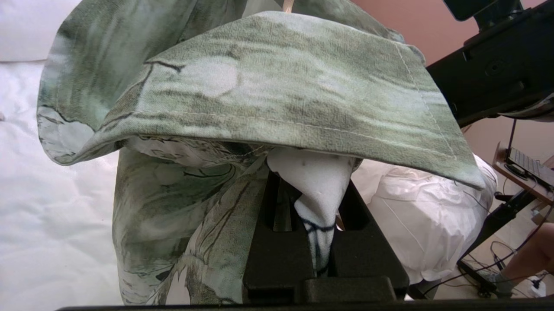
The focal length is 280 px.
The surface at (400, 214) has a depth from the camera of 0.97 m.
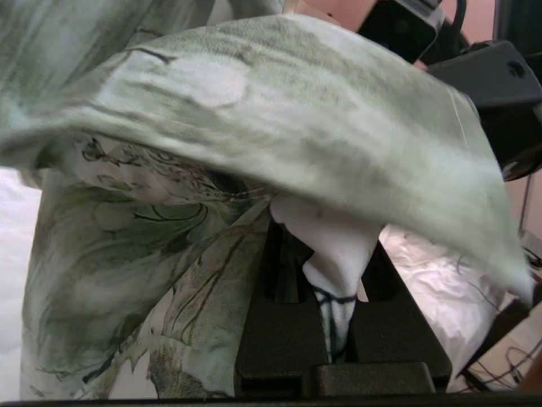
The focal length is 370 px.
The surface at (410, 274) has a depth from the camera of 0.97 m.
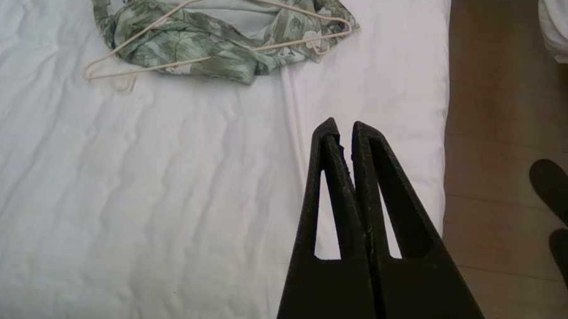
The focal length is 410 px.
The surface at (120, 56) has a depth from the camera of 0.63 m.
